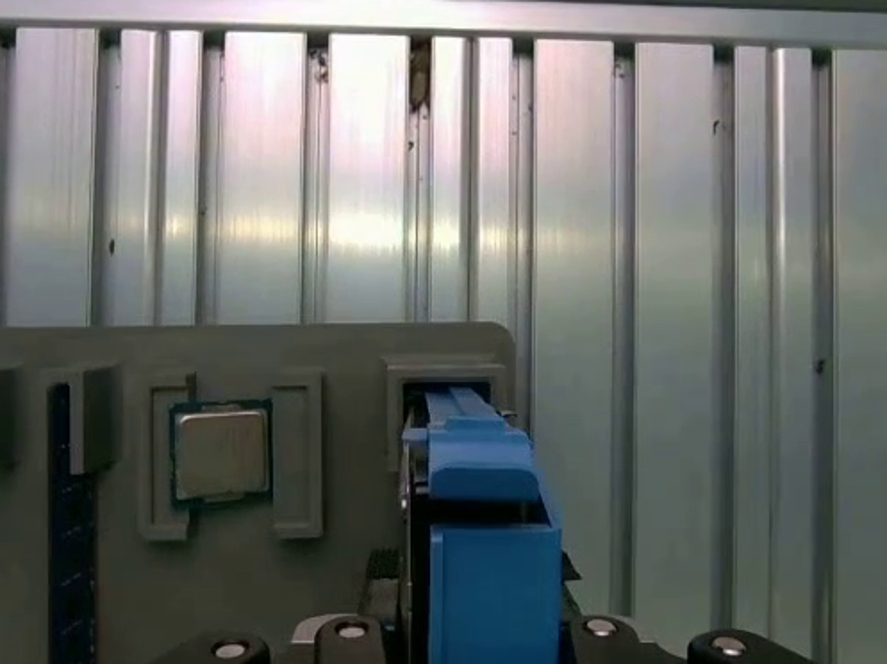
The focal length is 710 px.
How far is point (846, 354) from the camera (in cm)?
27.9
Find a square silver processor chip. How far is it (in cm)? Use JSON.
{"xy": [222, 443], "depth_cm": 25.2}
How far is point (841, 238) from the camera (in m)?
0.280
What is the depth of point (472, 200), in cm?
27.6
